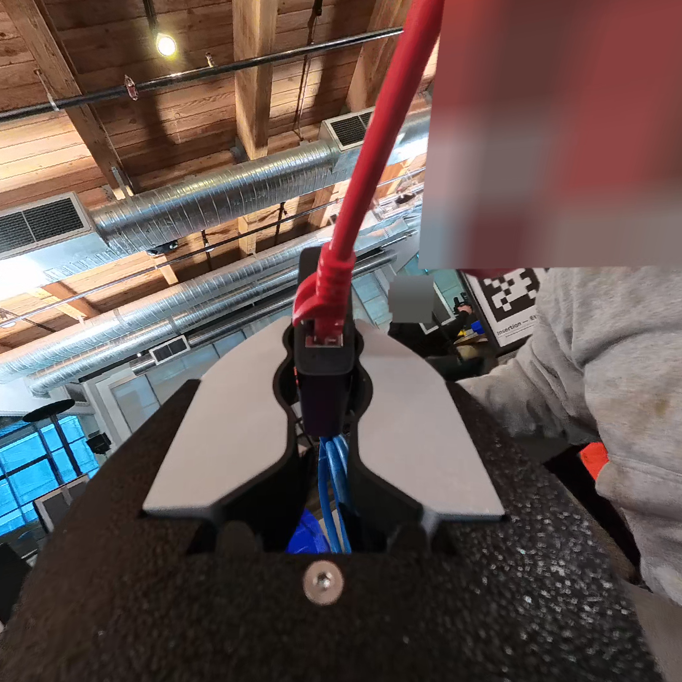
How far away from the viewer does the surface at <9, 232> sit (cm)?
About 206.2 cm
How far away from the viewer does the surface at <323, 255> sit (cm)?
About 9.3 cm
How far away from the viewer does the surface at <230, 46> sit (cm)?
About 252.1 cm
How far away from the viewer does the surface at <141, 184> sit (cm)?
About 321.5 cm
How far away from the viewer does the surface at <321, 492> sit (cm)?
About 15.8 cm
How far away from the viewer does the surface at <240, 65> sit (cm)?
About 202.8 cm
